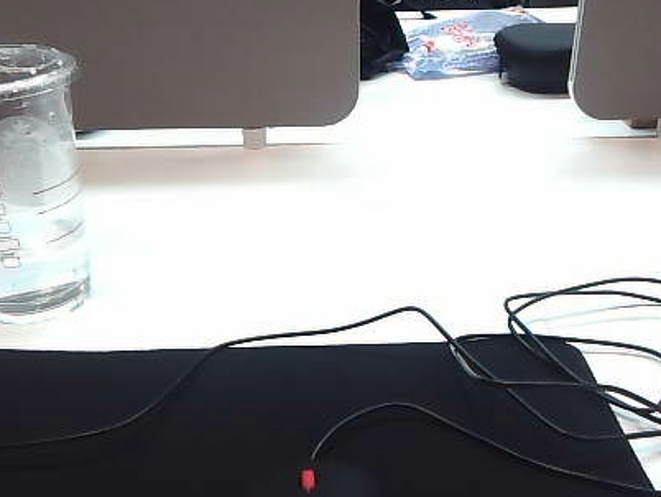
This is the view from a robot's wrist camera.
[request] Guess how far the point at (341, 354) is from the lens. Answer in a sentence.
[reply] The camera sees the point at (341, 354) at a depth of 39.9 centimeters.
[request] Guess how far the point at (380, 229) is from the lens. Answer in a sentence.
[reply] The camera sees the point at (380, 229) at a depth of 55.6 centimeters.
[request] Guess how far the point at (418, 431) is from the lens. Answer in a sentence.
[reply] The camera sees the point at (418, 431) at a depth of 34.2 centimeters.
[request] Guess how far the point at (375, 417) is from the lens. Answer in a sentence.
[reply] The camera sees the point at (375, 417) at a depth of 35.2 centimeters.
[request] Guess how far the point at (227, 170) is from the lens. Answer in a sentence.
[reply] The camera sees the point at (227, 170) at a depth of 67.3 centimeters.
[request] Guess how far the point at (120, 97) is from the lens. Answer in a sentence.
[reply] The camera sees the point at (120, 97) at a depth of 70.8 centimeters.
